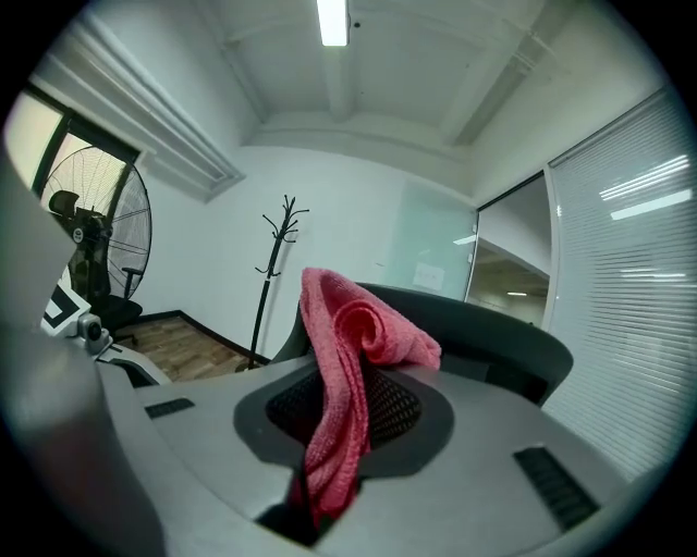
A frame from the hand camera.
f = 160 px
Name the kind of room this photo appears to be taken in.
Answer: An office
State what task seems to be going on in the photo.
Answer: Handling a pink cloth
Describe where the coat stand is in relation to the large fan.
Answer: The coat stand is to the right of the large fan.
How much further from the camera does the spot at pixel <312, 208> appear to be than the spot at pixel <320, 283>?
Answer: 1.49 m
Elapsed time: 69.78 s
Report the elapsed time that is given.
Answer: The elapsed time is 69.78 s.
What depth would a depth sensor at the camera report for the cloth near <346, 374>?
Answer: 0.08 m
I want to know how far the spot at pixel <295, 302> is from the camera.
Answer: 1.57 m
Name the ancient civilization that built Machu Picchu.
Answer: The Inca
